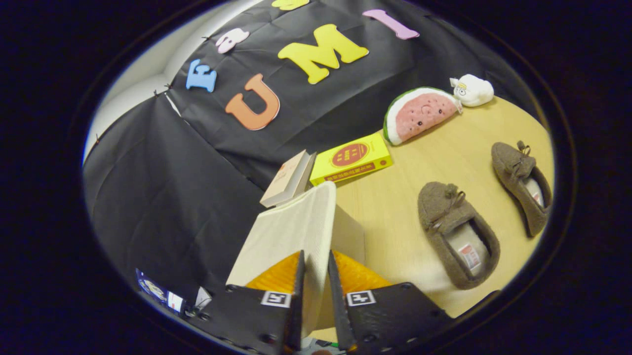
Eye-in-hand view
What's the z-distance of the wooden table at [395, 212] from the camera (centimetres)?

30.6 centimetres or so.

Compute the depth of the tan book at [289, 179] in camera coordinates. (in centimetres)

Estimated at 56.1 centimetres.

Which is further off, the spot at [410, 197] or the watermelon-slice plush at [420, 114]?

I think the watermelon-slice plush at [420, 114].

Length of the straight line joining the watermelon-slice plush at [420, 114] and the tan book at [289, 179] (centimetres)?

It's about 51.0 centimetres.

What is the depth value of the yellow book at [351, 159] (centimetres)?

Somewhere near 50.0 centimetres.

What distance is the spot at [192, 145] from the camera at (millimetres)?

I'd say 773 millimetres.

